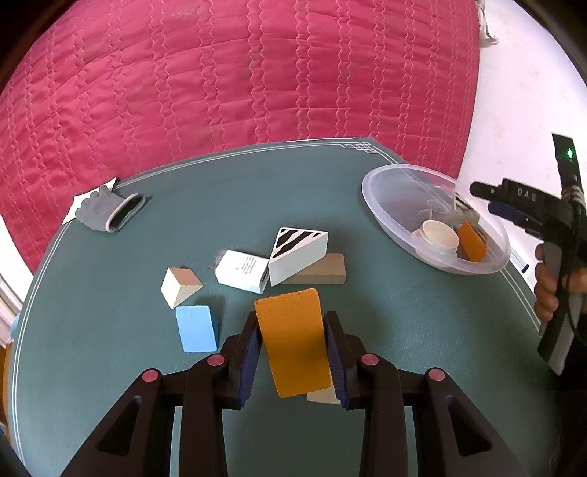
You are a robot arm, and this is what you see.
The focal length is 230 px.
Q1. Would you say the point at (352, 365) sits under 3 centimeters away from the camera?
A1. No.

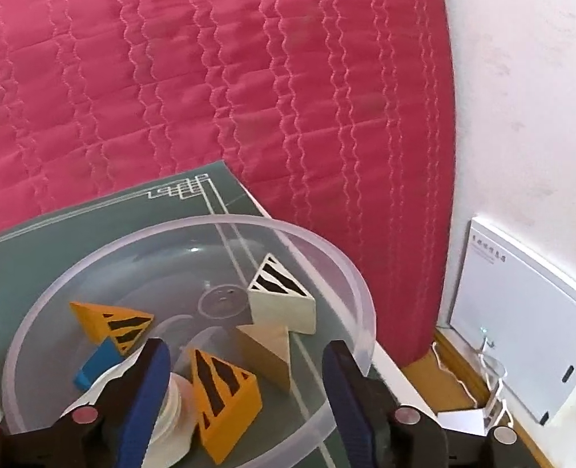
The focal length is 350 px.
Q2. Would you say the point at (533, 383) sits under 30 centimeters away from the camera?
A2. No.

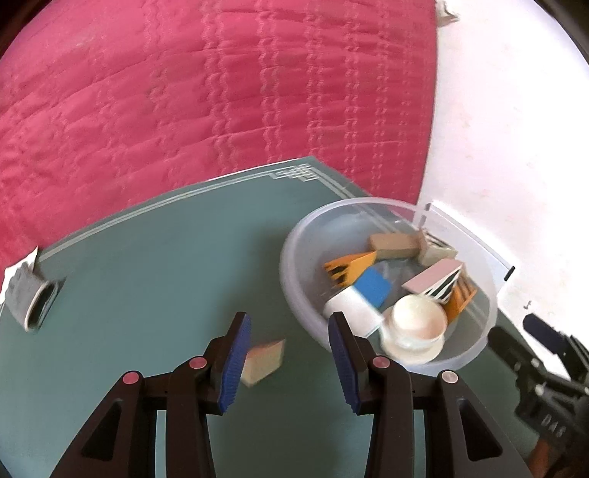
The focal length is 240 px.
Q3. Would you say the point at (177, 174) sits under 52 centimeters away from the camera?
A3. Yes.

